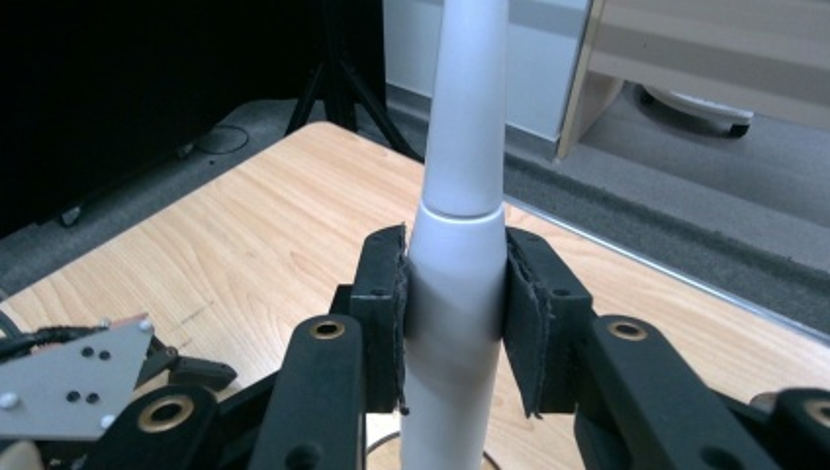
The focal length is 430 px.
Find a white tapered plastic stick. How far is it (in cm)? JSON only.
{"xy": [459, 245], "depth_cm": 8.4}
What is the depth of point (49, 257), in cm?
124.0
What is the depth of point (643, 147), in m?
1.453
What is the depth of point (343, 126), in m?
1.529
